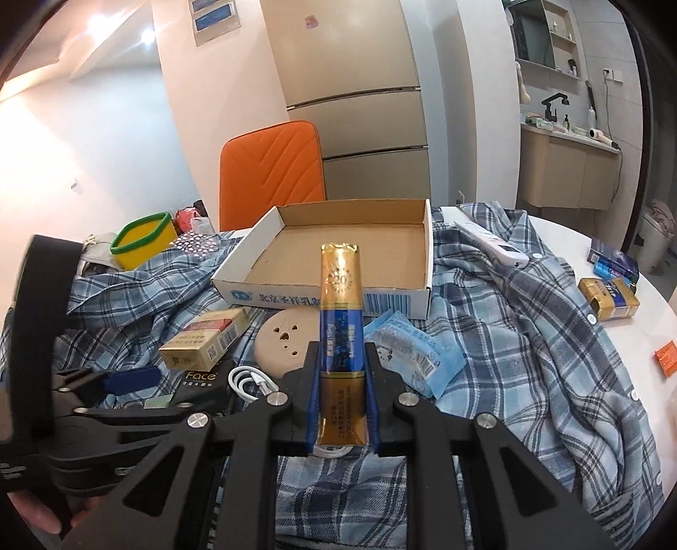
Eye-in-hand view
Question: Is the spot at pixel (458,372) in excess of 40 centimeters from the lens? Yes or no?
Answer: no

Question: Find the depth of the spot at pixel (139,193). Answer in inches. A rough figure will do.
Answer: 88

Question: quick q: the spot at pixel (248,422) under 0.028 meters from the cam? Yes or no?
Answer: no

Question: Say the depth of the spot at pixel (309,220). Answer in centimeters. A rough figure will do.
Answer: 41

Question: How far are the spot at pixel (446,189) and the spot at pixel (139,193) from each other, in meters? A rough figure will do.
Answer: 3.11

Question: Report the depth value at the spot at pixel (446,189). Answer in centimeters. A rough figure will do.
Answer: 151

